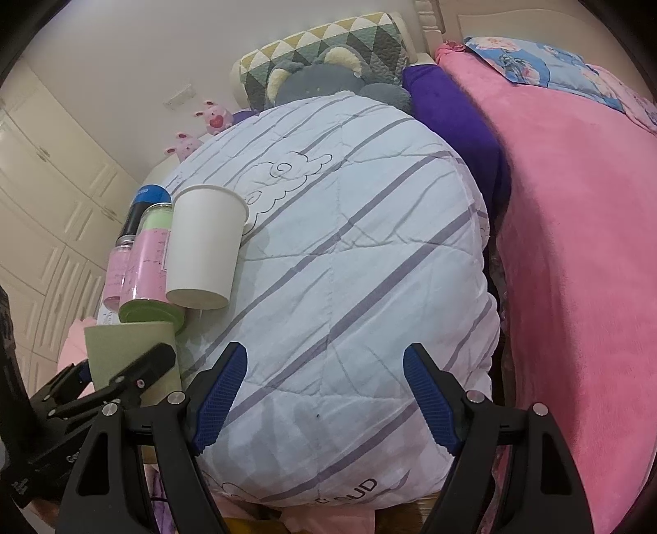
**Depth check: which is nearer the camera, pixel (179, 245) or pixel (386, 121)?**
Pixel (179, 245), by the look of it.

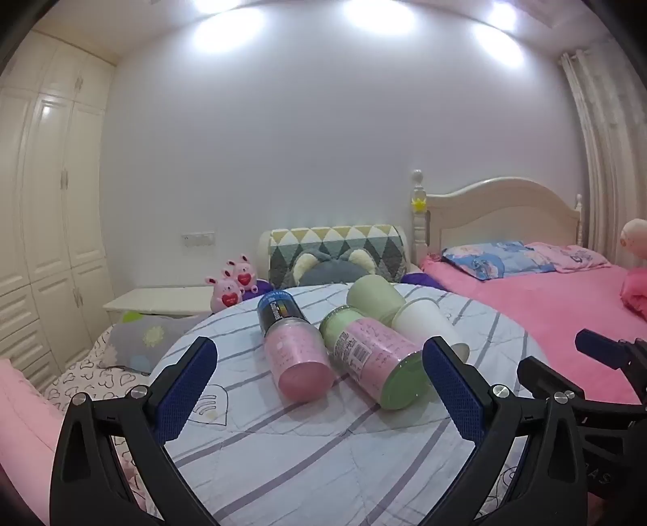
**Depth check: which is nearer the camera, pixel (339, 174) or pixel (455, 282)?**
Pixel (455, 282), by the look of it.

